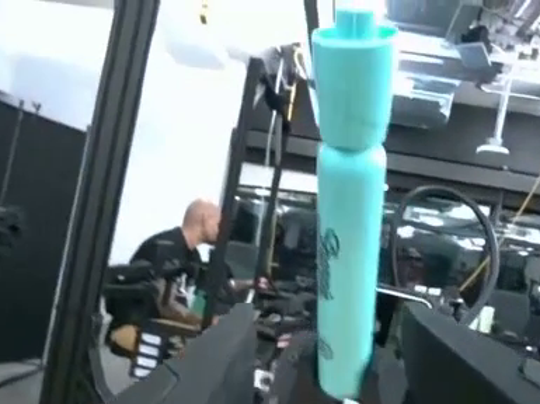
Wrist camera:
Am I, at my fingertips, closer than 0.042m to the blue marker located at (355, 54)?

no

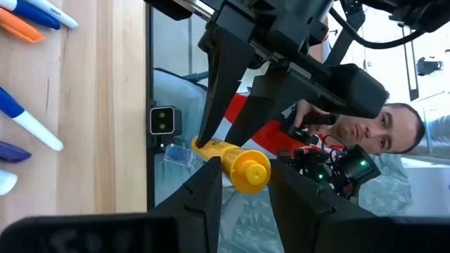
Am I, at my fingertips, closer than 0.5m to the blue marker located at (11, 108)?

yes

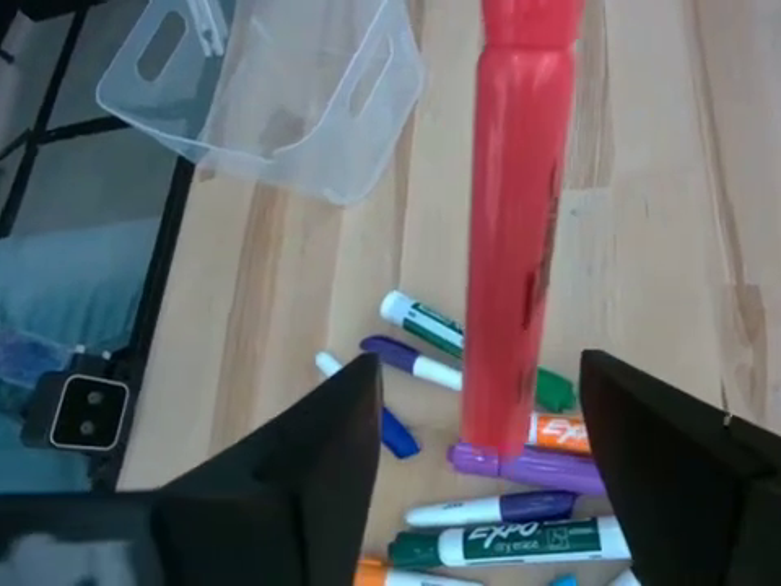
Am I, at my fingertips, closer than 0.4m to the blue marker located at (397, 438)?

yes

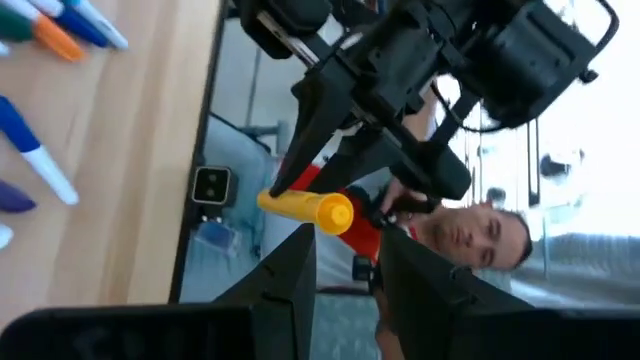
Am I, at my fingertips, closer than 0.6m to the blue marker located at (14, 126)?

yes

